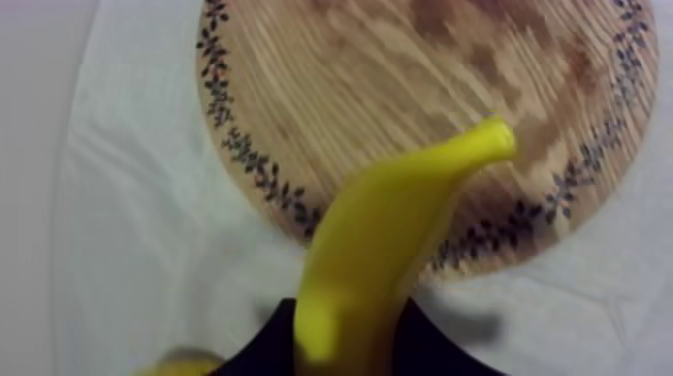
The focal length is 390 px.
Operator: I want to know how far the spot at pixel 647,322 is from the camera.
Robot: Roughly 0.208 m.
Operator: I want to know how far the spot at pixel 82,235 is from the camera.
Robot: Roughly 0.398 m.
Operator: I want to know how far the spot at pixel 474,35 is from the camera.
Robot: Roughly 0.228 m.
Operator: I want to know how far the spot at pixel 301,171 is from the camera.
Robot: Roughly 0.279 m.
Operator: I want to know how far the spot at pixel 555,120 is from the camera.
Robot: Roughly 0.217 m.
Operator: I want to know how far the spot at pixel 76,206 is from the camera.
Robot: Roughly 0.391 m.
